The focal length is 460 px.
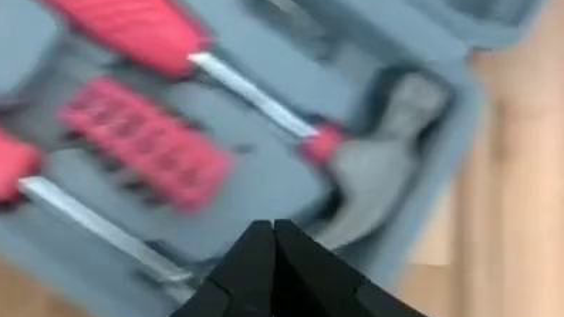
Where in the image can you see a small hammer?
(372,171)

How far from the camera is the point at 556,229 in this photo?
0.605 feet

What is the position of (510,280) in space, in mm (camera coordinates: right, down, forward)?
(81, 44, 176)

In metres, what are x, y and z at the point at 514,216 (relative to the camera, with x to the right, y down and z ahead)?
(0.084, 0.021, 0.180)

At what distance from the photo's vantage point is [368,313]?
65mm

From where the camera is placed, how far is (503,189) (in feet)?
0.590

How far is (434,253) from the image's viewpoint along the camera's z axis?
0.169m

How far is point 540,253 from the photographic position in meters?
0.181

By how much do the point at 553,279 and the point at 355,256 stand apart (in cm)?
9.4

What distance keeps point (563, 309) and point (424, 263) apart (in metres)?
0.058

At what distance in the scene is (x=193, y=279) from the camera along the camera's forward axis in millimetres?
125

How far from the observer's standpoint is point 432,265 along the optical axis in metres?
0.168

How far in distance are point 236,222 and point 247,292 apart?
0.178ft

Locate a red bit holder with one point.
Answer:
[145, 141]

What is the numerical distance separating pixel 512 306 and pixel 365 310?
0.133 metres

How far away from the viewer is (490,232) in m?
0.176
